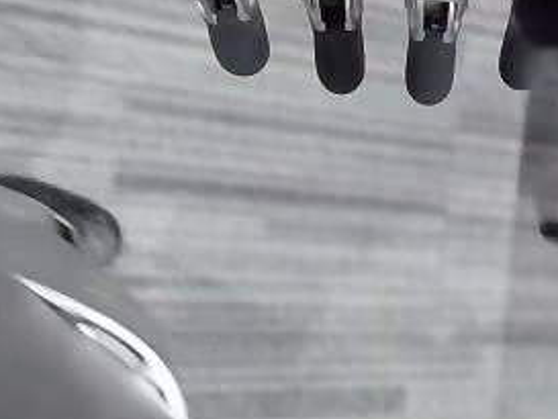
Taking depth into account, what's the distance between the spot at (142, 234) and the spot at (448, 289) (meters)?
Straight line: 0.305 meters.

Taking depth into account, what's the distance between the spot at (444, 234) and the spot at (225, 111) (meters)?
Straight line: 0.252 meters.

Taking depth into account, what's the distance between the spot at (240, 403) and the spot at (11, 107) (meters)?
Straight line: 0.320 meters.

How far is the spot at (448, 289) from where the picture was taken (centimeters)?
It's 63.5 centimeters away.

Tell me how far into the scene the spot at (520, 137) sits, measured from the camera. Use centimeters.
62.7 centimeters.

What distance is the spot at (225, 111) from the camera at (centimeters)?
It's about 56.1 centimeters away.

